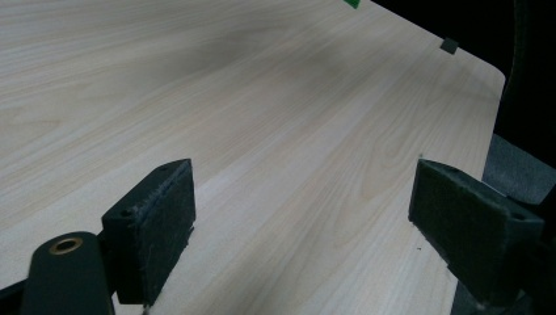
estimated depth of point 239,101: 21.5 centimeters
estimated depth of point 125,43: 22.6 centimeters
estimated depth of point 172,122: 18.7 centimeters
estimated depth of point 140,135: 17.4 centimeters
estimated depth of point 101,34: 22.6 centimeters
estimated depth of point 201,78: 22.2 centimeters
